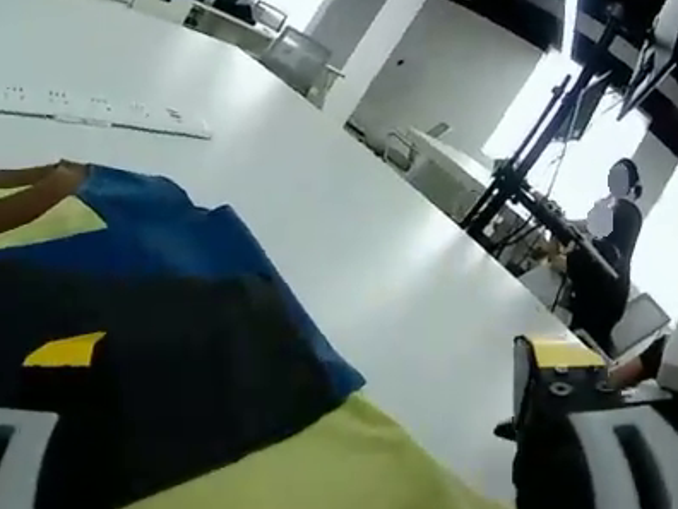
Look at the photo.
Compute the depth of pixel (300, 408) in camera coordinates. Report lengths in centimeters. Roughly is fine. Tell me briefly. The estimated depth of pixel (300, 408) from the camera is 15 cm.
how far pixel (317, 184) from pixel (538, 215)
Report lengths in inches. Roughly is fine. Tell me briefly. As the crow flies, pixel (317, 184) to pixel (538, 215) is 23 in.
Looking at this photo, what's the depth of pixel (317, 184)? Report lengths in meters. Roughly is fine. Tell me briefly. The depth of pixel (317, 184) is 0.39 m.
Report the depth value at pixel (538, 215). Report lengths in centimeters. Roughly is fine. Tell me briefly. Seen from the camera, pixel (538, 215) lies at a depth of 73 cm.
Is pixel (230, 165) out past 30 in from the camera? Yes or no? No.
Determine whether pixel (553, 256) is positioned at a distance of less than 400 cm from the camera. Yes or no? Yes.
